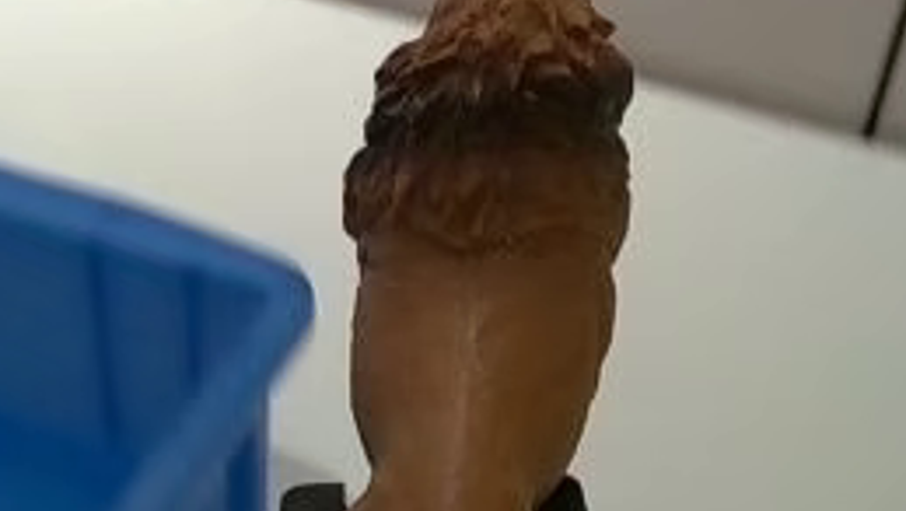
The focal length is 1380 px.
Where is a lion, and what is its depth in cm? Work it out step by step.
Location: (466, 351)
Edges: (351, 360), (599, 369)
Apparent size = sqrt((599 - 351)^2 + (369 - 360)^2) = 248 px
Real size ≈ 2.9 cm
Distance = focal length * real size / apparent size = 1380 * 2.9 / 248 = 16.1 cm
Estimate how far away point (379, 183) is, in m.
0.164
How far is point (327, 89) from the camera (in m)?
0.477
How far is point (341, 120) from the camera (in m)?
0.463
